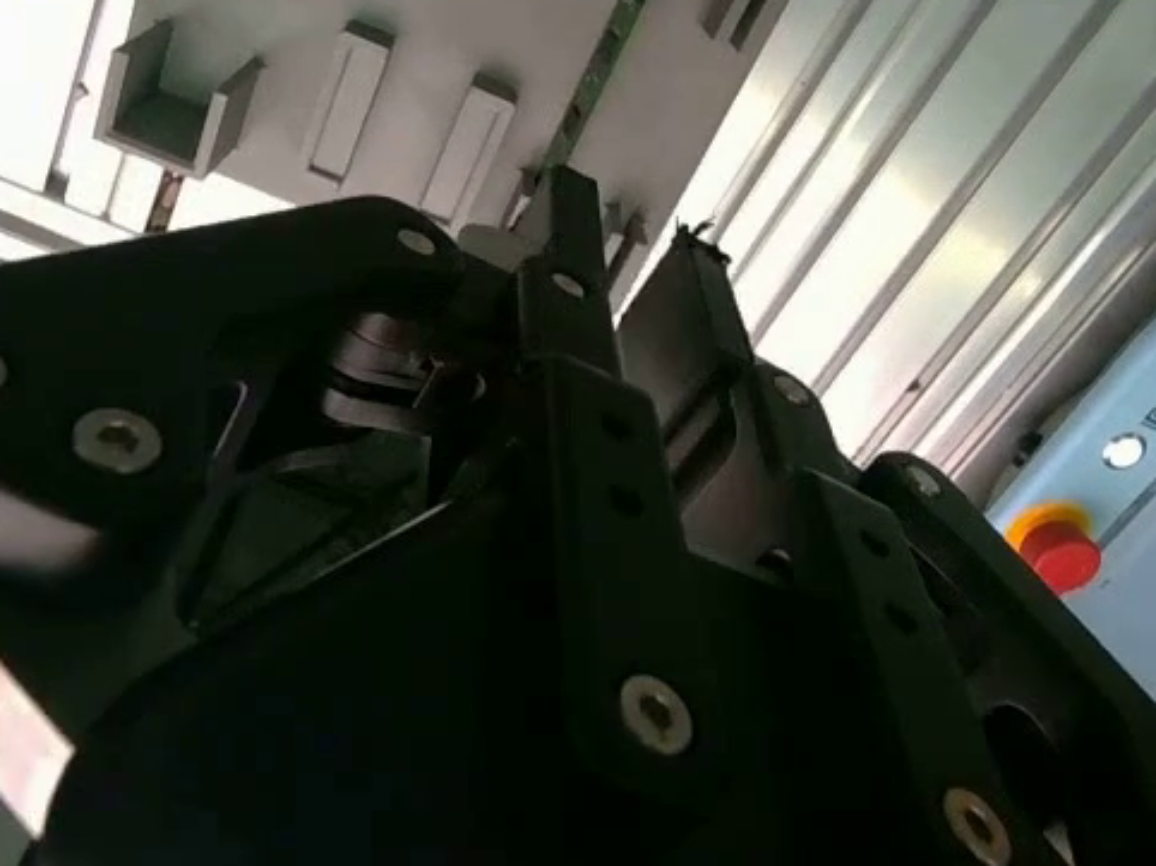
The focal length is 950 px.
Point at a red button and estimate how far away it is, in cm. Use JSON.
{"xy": [1061, 552], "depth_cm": 38.2}
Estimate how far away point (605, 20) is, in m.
0.331
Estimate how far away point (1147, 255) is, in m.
0.385
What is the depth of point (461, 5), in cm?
32.8
